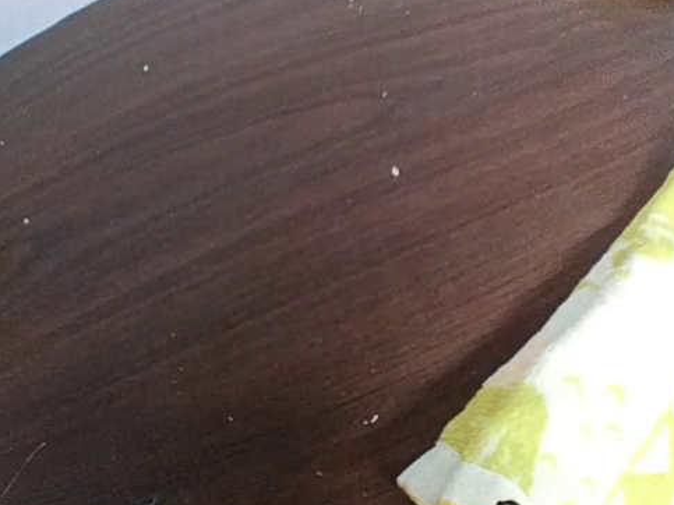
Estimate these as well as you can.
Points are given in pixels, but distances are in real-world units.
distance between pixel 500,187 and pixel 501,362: 8.4 centimetres
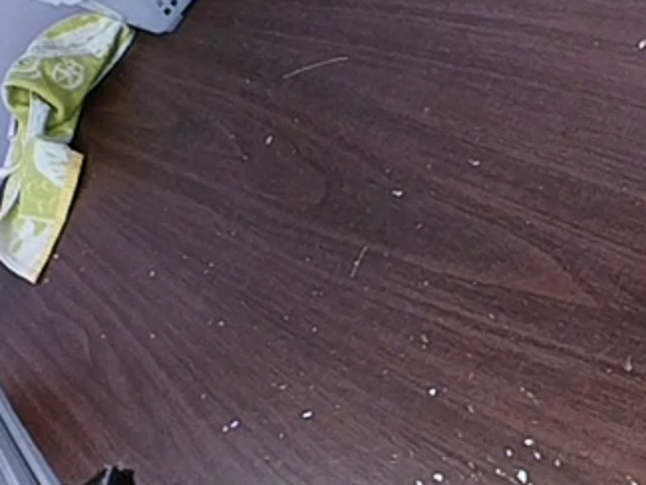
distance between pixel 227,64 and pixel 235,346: 24.4 centimetres
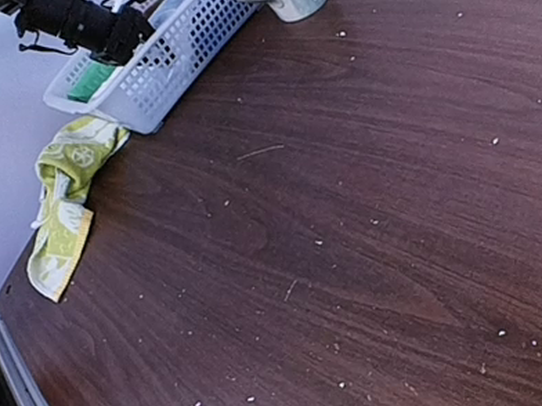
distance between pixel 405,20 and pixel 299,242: 27.6 centimetres
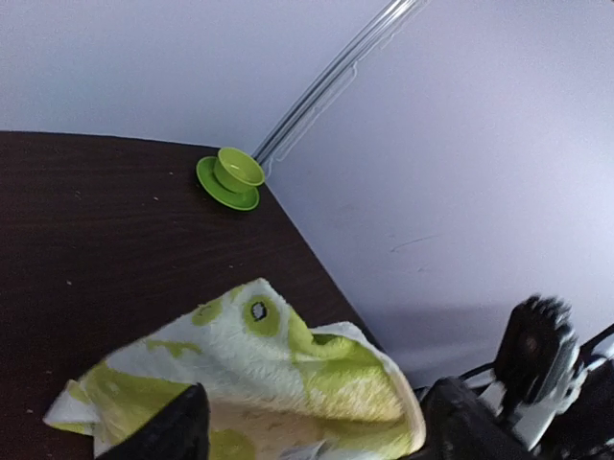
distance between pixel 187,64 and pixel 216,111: 15.2 centimetres
